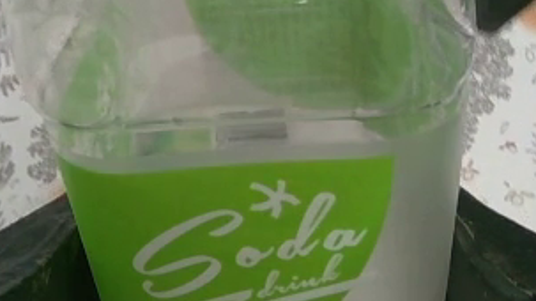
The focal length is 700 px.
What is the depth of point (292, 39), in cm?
7.4
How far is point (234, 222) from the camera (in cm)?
7.9
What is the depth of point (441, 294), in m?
0.096
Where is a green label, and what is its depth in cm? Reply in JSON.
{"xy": [200, 252], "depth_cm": 8.2}
